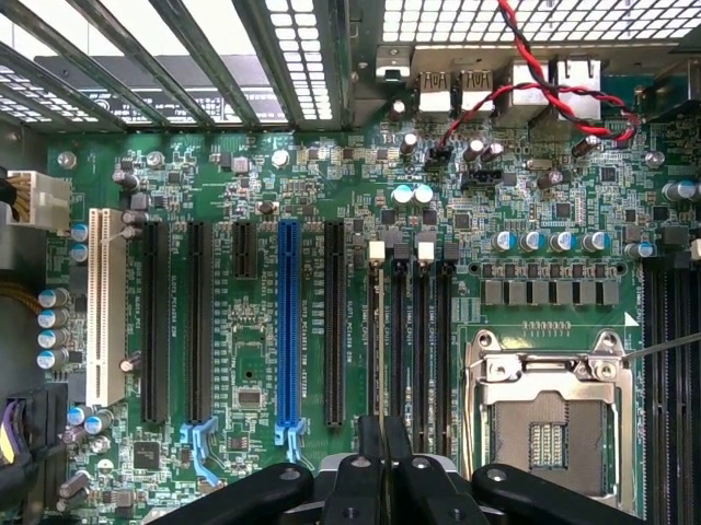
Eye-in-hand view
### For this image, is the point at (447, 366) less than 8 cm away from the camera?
nope

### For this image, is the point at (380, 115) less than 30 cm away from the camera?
yep

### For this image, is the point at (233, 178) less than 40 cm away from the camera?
yep

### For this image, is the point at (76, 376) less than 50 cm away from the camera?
yep

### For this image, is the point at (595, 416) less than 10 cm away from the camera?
nope

